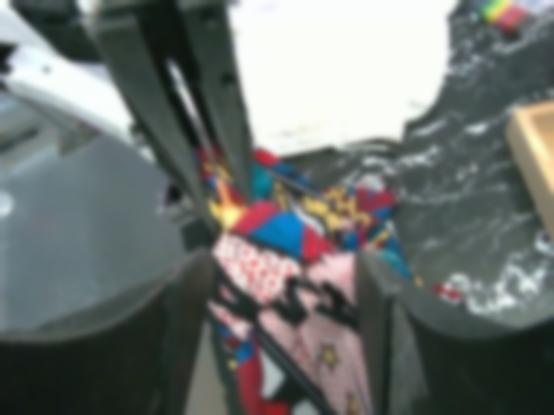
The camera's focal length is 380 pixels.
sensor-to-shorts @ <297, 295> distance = 16.0 cm
